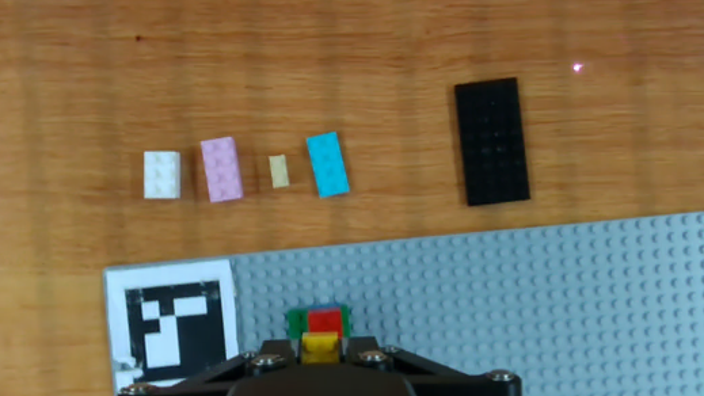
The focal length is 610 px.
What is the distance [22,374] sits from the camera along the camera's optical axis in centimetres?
32.1

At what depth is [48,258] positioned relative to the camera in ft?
1.052

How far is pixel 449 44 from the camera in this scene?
323 millimetres

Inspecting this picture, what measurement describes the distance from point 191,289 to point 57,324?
75 millimetres

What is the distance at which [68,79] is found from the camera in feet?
1.047

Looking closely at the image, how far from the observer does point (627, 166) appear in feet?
1.071

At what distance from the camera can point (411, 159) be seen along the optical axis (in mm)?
324

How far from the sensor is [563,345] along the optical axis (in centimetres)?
32.6

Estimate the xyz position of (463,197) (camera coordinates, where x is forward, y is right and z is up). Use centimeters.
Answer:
(32.5, 5.8, 0.0)

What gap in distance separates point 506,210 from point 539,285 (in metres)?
0.042

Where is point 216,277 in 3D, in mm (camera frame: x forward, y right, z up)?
(319, -71, -42)

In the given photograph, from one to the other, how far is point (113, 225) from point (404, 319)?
16.2cm

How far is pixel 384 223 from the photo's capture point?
0.324m

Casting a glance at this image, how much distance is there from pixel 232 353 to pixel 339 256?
0.248 ft

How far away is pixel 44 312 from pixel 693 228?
0.344m

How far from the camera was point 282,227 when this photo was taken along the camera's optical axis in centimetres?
32.3

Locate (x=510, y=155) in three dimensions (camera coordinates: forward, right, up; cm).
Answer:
(32.2, 8.2, 2.2)

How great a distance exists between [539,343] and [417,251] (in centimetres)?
7.9
